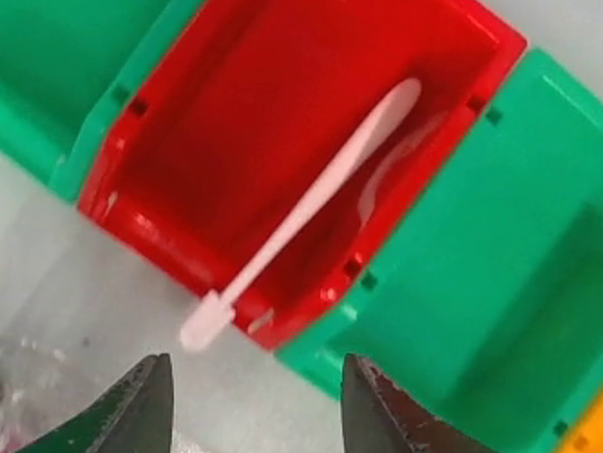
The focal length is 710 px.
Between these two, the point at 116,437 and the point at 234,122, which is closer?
the point at 116,437

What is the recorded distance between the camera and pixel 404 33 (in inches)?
14.73

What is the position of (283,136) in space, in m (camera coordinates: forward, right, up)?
(0.386, -0.010, 0.047)

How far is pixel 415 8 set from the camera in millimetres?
345

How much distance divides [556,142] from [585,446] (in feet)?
0.502

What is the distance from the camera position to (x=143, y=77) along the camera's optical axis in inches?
11.73

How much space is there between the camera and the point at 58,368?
0.368m

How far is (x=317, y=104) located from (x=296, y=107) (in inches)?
0.47

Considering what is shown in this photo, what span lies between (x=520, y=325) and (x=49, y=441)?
35.1 cm

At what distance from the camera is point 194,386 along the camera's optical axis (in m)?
0.379

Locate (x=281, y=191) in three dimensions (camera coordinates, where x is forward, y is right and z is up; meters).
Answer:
(0.385, -0.011, 0.018)

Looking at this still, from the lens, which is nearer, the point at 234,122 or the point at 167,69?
the point at 167,69

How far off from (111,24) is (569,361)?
11.42 inches

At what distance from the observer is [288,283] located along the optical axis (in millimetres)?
360

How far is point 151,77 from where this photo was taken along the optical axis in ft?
0.973

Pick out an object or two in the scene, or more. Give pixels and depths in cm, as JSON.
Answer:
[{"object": "red bin", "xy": [272, 87], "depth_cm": 38.5}]

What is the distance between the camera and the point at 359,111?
0.391 m

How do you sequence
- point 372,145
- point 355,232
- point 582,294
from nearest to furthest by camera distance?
1. point 355,232
2. point 372,145
3. point 582,294
